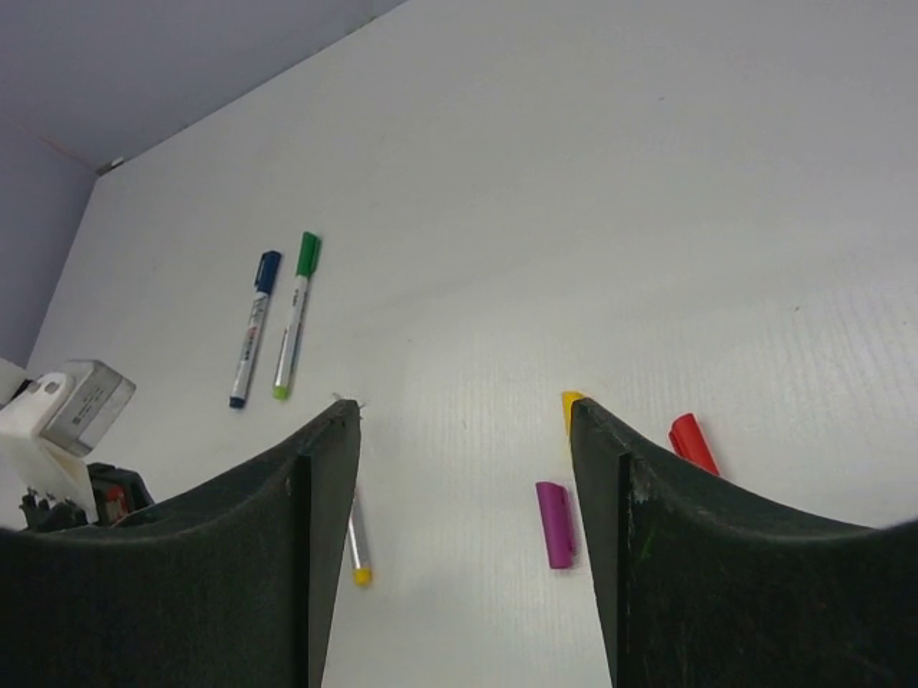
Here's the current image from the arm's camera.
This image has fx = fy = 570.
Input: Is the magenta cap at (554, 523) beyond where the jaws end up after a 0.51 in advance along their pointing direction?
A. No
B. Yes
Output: B. Yes
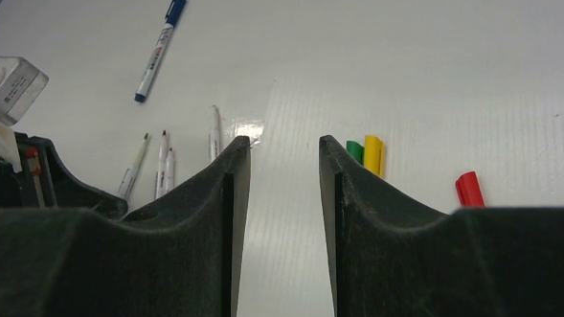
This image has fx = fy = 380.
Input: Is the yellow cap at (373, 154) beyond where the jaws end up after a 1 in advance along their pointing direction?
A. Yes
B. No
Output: A. Yes
